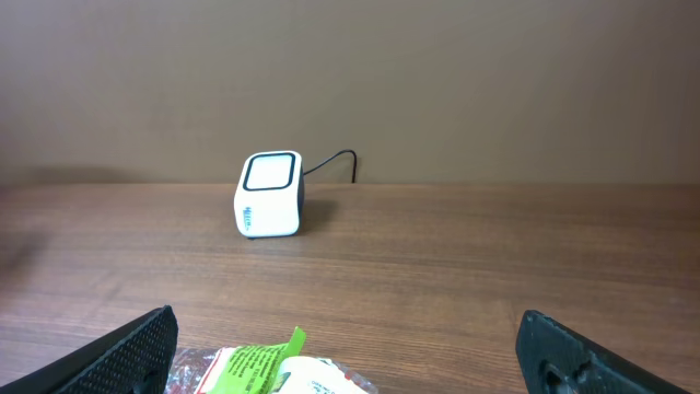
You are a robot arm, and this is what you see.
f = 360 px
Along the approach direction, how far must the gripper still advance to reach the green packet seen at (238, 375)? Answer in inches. 4.2 in
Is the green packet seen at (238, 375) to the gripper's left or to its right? Left
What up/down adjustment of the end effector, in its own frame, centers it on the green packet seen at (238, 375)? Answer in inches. 6.1 in down
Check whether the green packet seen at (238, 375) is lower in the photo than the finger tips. Yes
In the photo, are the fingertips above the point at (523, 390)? Yes
